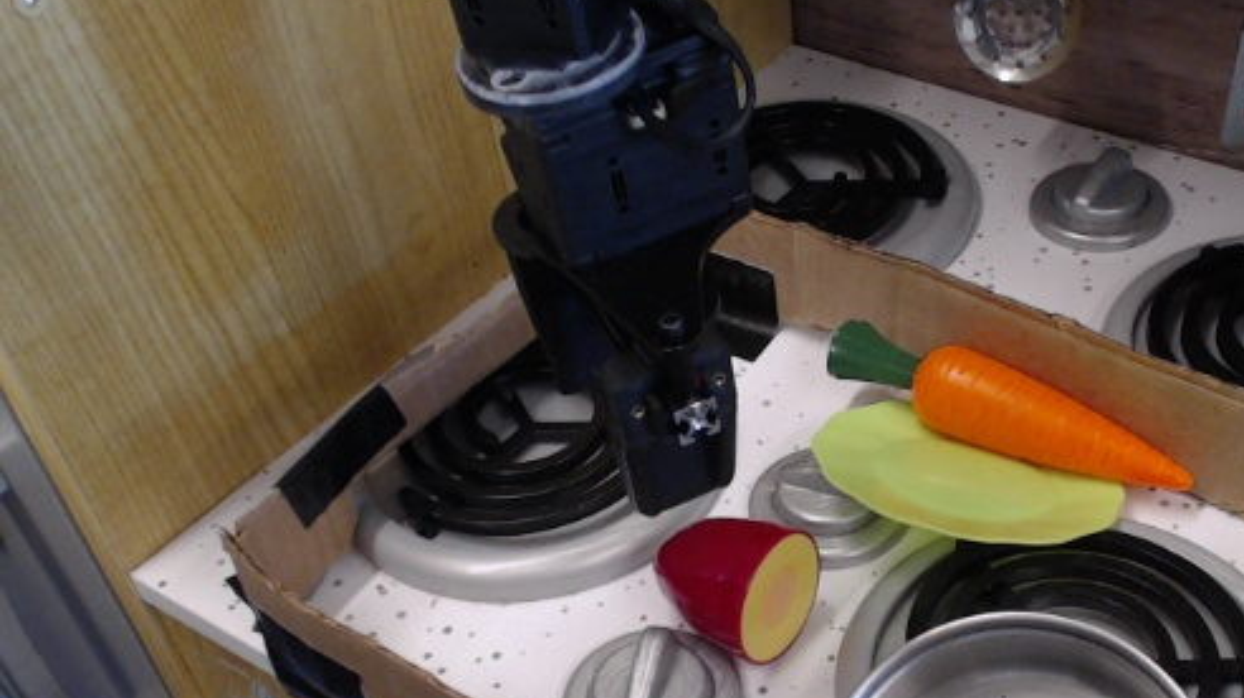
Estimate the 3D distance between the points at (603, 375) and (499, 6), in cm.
7.9
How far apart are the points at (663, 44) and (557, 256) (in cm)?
5.4
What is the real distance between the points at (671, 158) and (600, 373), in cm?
4.9
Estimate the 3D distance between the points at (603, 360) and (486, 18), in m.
0.12
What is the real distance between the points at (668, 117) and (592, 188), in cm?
2.2
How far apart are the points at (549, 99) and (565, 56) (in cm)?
0.9
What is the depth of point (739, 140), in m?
0.34
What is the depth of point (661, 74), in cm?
31.7
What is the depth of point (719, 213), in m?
0.35
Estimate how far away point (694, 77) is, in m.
0.32
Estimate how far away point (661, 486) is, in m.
0.37
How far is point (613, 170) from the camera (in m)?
0.33
